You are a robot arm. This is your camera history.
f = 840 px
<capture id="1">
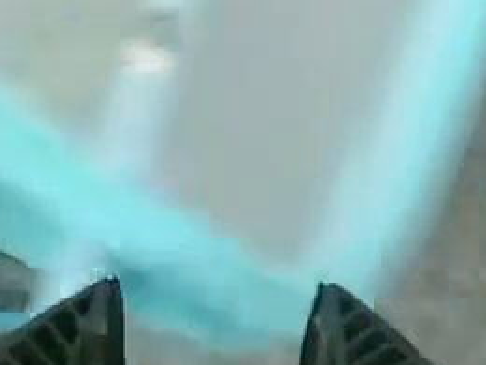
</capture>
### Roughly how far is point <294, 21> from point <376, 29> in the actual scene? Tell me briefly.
About 0.023 m apart.

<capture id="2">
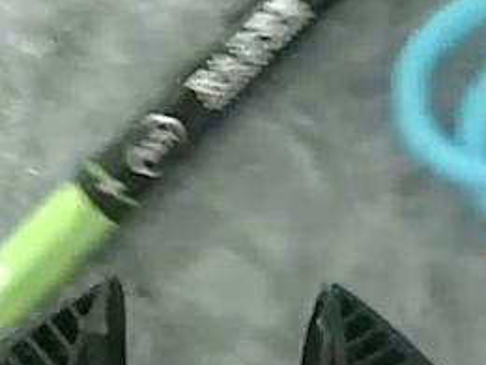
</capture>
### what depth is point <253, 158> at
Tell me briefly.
Close to 0.158 m.

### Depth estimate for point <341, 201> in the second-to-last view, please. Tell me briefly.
Around 0.230 m.

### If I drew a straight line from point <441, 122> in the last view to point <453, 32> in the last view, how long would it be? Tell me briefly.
approx 0.016 m

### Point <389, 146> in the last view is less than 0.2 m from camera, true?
Yes.

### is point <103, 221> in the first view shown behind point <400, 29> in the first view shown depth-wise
No.

